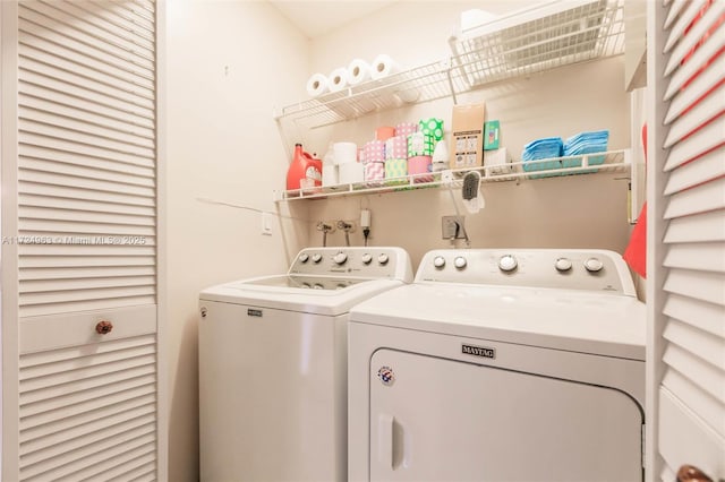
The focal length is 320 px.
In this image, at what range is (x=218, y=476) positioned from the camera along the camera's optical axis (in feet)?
4.50

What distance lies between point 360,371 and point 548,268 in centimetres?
87

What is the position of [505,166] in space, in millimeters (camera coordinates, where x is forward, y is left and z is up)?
(1463, -652, 337)

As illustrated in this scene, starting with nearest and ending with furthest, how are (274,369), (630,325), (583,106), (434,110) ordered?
(630,325)
(274,369)
(583,106)
(434,110)

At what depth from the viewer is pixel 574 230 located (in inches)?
61.7

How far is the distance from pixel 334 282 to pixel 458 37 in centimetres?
125

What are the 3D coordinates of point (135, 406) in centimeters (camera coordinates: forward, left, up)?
(102, 72, -53)

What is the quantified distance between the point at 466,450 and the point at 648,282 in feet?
2.03

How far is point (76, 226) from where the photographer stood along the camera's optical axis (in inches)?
35.2

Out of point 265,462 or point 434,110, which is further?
point 434,110

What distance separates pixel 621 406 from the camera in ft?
2.29

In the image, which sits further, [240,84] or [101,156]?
[240,84]

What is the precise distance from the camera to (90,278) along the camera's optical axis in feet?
3.03

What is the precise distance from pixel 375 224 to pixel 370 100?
0.76 meters

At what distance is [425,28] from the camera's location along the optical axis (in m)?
1.91

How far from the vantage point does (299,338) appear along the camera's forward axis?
3.70ft

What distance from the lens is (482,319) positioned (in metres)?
0.87

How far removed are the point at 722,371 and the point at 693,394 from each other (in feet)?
0.20

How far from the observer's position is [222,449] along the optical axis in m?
1.35

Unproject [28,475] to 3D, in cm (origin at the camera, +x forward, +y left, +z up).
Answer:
(80, 83, -59)

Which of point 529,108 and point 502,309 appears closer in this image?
point 502,309

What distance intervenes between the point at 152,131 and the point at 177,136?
0.44m

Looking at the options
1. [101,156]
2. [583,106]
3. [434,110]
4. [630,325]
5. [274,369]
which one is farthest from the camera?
[434,110]
